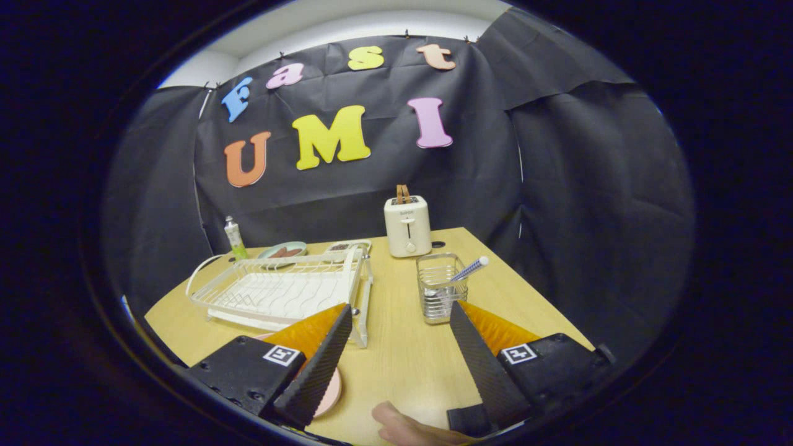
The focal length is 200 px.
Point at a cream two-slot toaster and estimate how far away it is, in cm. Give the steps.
Pixel: (406, 214)
Edge pixels: (386, 228), (428, 224)
Size in pixels = √((428 - 386)² + (228 - 224)²) = 42 px
Actual size ≈ 11.9 cm
Depth = focal length · actual size / size in pixels = 200 · 11.9 / 42 = 56.7 cm
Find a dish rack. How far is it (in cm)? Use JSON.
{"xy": [268, 292], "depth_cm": 37.8}
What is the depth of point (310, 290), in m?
0.40
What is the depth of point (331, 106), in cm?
70.0
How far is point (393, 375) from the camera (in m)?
0.19
